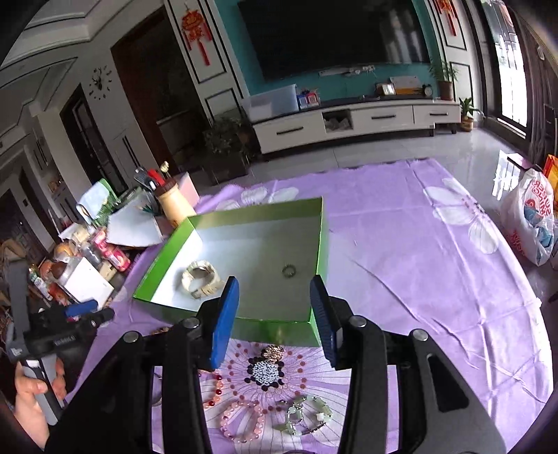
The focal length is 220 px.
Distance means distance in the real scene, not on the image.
dist the spot at pixel (321, 222) to the spot at pixel (337, 111)	1.71 m
measured depth of the spot at pixel (337, 111)	1.60 m
line length the spot at pixel (430, 124) to the spot at pixel (355, 57)	0.91 m
the spot at pixel (355, 57) camera range	1.37 m
